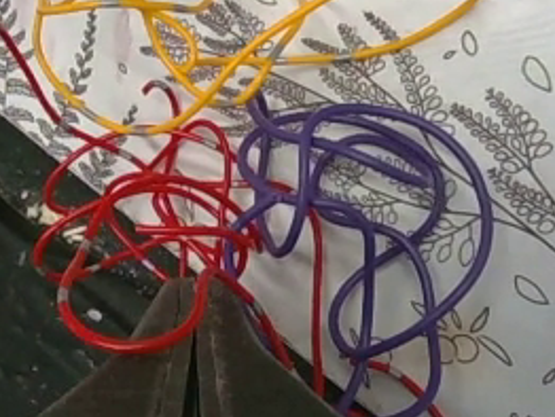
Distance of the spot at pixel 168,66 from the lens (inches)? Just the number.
7.2
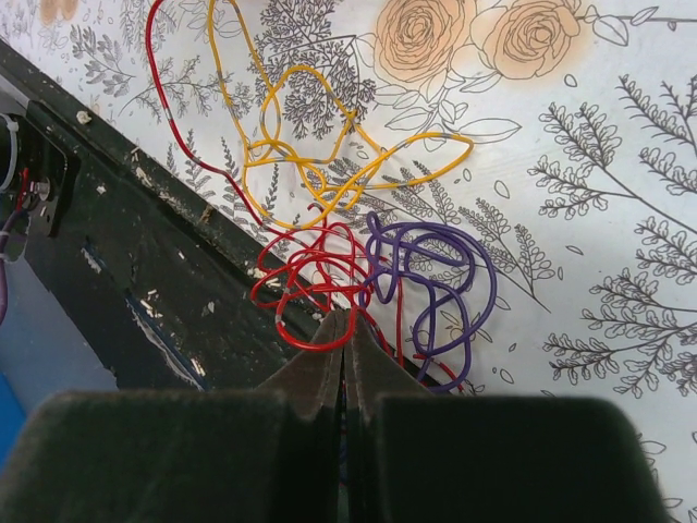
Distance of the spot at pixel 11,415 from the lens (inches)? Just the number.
14.3
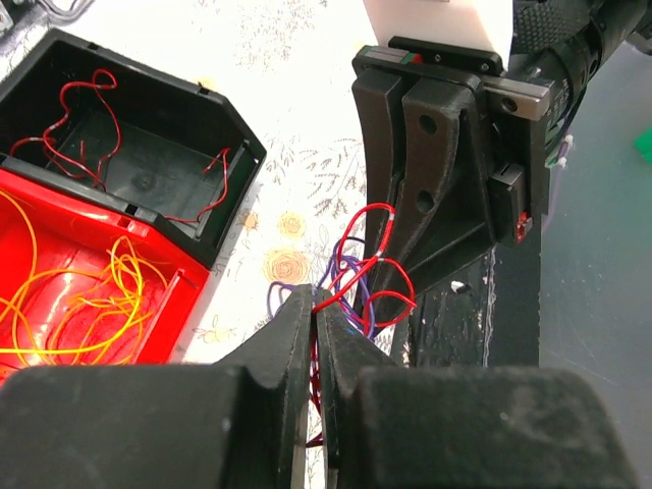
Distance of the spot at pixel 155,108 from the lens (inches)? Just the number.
13.1
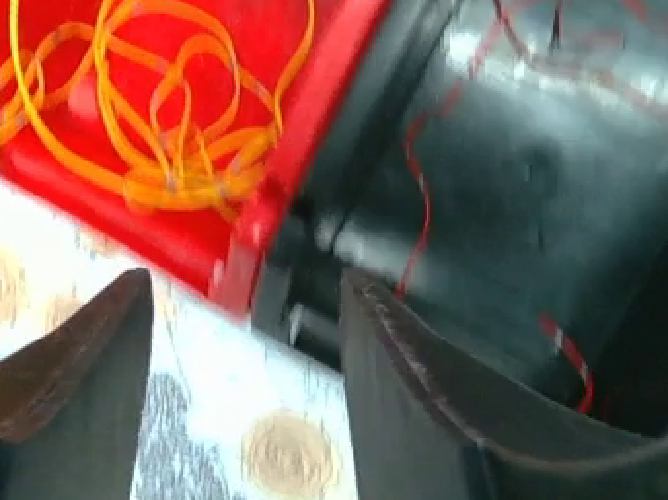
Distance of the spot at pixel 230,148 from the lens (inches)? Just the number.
11.2
